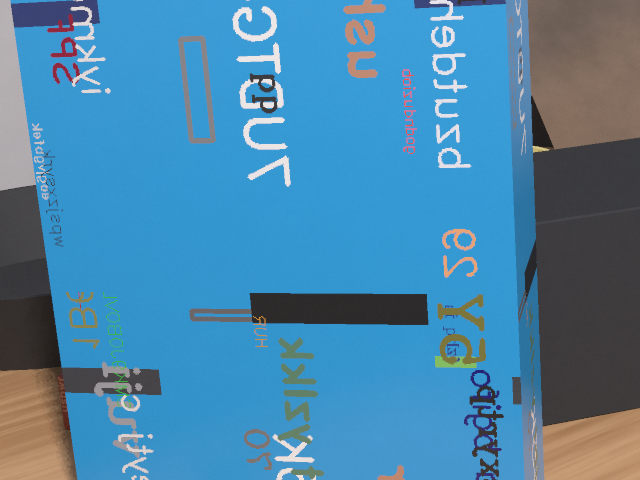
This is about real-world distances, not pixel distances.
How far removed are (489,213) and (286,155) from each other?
0.066m

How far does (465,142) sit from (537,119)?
2.156 ft

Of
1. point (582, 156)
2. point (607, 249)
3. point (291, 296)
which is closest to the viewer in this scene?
point (291, 296)

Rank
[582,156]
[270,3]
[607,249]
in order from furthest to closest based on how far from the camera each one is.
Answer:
[582,156]
[607,249]
[270,3]

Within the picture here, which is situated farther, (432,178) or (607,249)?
(607,249)

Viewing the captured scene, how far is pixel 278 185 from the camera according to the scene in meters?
0.431

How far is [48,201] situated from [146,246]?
0.036m

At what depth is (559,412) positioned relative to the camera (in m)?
0.568

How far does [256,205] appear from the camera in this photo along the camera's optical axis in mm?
435

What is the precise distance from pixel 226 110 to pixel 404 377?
0.103 meters

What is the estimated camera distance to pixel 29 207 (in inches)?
33.90

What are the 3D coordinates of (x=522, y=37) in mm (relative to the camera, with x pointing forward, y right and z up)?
(439, 65, 65)

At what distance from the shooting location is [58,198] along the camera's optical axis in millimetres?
451

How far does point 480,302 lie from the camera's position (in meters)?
0.426

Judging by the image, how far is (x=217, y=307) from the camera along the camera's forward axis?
1.471ft

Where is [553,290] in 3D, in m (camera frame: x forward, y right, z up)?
(0.552, 0.094, -0.020)

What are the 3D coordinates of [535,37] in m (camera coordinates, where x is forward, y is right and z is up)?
(0.899, 0.142, 0.133)

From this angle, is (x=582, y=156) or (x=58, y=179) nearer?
(x=58, y=179)

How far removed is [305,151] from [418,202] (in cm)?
3.9

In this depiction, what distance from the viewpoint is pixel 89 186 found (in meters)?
0.447

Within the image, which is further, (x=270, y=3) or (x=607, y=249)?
(x=607, y=249)

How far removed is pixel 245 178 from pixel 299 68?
0.132 feet

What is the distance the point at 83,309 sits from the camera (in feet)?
1.512
